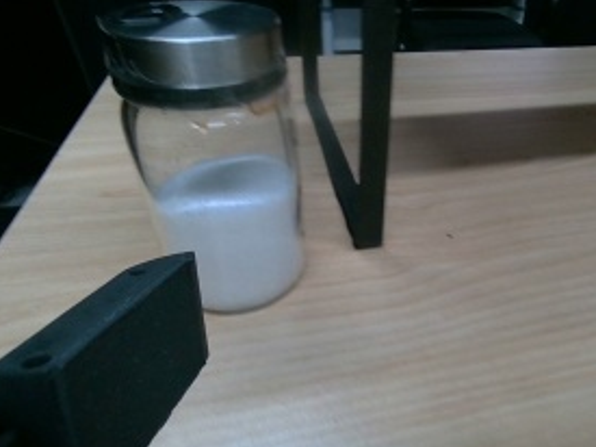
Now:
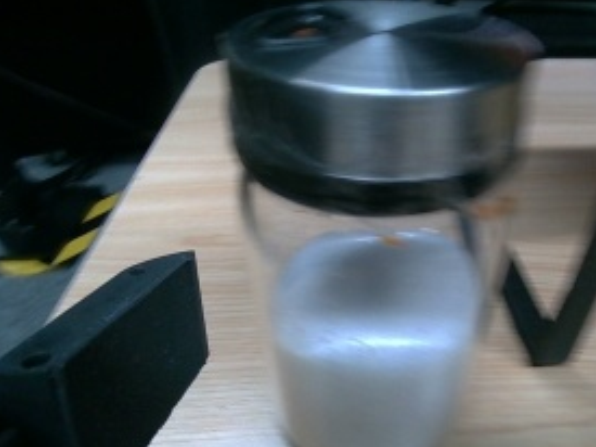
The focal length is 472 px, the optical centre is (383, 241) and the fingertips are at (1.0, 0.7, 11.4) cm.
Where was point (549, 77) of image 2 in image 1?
[413, 65]
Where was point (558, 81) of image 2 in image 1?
[421, 68]
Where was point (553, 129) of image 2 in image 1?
[414, 102]
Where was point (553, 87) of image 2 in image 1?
[416, 73]
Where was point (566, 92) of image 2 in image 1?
[430, 75]
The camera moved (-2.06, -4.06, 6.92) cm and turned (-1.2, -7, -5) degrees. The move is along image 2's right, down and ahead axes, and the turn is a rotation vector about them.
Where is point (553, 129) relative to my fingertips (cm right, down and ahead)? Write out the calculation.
Same point in image 1: (414, 102)
Lens distortion: small
With the camera's turn undone = (414, 102) rotated by (1.2, 7, 5) degrees = (486, 95)
Shift in x = 486 - 553 = -67 px
Pixels from centre = 486 - 383 = 103 px
Depth = (focal length * move right - pixels from centre * move ahead) / shift = (472 * (-2.06) - 103 * 6.92) / (-67) = (-972.32 - 712.76) / (-67) = -1685.08 / (-67) = 25.2 cm
Right of the camera = (x - centre x) * depth / focal length = (553 - 383) * 25.2 / 472 = 9.1 cm
Down from the camera = (y - centre y) * depth / focal length = (129 - 241) * 25.2 / 472 = -6.0 cm
From the fingertips = (right, down, depth) - fingertips = (9.1, -6.0, 25.2) - (1.0, 0.7, 11.4) = (8.1, -6.7, 13.8) cm
Would closing now pinch that exact spot? no
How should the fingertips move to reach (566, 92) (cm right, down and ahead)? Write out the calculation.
Same point in image 1: (430, 75)
Lens distortion: small
With the camera's turn undone = (430, 75) rotated by (1.2, 7, 5) degrees = (505, 67)
Shift in x = 505 - 566 = -61 px
Pixels from centre = 505 - 383 = 122 px
Depth = (focal length * move right - pixels from centre * move ahead) / shift = (472 * (-2.06) - 122 * 6.92) / (-61) = (-972.32 - 844.24) / (-61) = -1816.56 / (-61) = 29.8 cm
Right of the camera = (x - centre x) * depth / focal length = (566 - 383) * 29.8 / 472 = 11.6 cm
Down from the camera = (y - centre y) * depth / focal length = (92 - 241) * 29.8 / 472 = -9.4 cm
From the fingertips = (right, down, depth) - fingertips = (11.6, -9.4, 29.8) - (1.0, 0.7, 11.4) = (10.6, -10.1, 18.4) cm
Would closing now pinch that exact spot? no
